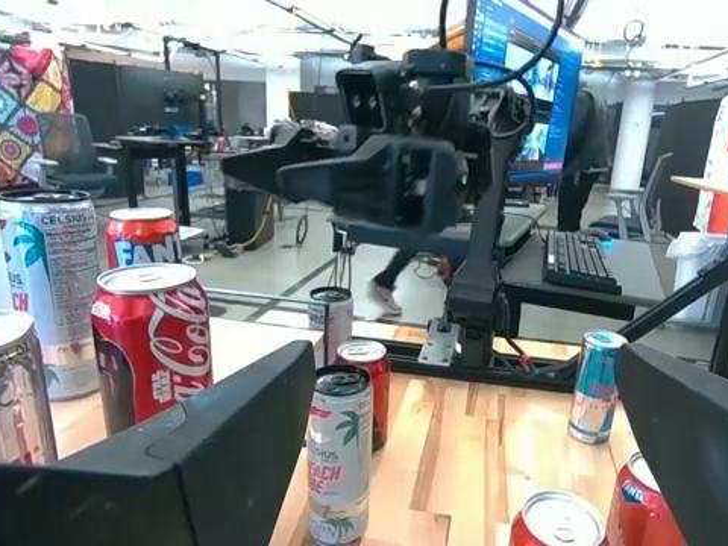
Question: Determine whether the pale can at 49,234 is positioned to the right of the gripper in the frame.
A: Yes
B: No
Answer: B

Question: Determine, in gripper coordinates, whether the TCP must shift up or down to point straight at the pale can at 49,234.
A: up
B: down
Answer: B

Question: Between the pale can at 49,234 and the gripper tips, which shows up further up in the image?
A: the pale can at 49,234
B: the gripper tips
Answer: A

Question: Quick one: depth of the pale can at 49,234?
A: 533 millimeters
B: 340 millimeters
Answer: B

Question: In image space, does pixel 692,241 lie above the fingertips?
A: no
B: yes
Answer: B

